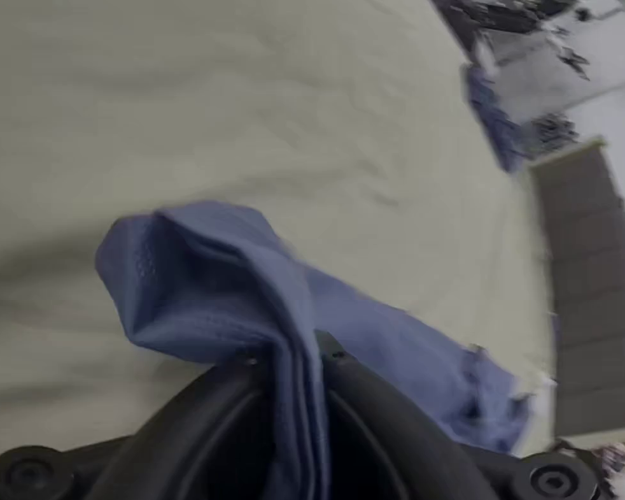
The vector from the cloth at x=280, y=325 to the spot at pixel x=522, y=1 has a length of 307 centimeters.
In the comparison between the spot at pixel x=274, y=416 and the spot at pixel x=564, y=219, the closer to the camera is the spot at pixel x=274, y=416.
As the crow flies, the spot at pixel x=564, y=219 to the spot at pixel x=83, y=431 is 154 centimeters.
The direct distance between the spot at pixel x=274, y=416 and the spot at pixel x=592, y=178 works out to 159 centimeters.
The spot at pixel x=77, y=167 and the spot at pixel x=547, y=278 are 139 centimeters apart.
Comparing the cloth at x=280, y=325 and the spot at pixel x=522, y=1, the smaller distance from the camera belongs to the cloth at x=280, y=325.
The distance from the camera to the spot at pixel x=83, y=431 is 13 centimeters.
Relative to the camera, the spot at pixel x=77, y=167 sits at a depth of 15 centimeters.
